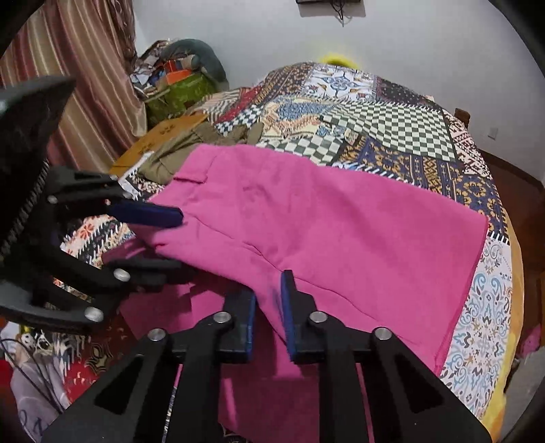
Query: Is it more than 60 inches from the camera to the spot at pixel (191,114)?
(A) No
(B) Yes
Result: A
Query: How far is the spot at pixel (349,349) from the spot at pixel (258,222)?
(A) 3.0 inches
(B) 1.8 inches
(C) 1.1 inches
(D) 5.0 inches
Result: D
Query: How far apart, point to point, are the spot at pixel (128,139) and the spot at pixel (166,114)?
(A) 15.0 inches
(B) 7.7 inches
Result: A
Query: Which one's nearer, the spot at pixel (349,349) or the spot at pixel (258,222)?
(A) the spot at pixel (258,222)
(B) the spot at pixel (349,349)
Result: B
